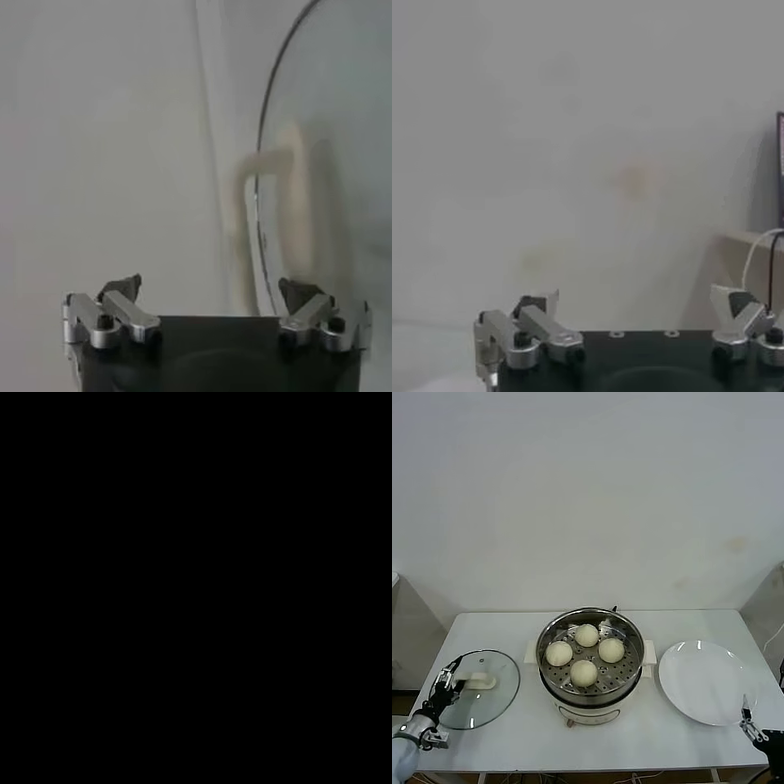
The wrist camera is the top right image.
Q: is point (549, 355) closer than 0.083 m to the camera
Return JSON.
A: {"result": false}
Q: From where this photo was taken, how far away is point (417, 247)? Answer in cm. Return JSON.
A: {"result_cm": 71.2}
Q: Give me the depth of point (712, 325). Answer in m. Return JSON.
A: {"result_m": 0.775}
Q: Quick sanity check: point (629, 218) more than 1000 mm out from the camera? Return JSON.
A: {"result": false}
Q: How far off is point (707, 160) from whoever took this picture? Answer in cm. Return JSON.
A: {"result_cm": 79.2}
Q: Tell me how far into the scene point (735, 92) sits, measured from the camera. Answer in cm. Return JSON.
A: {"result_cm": 81.0}
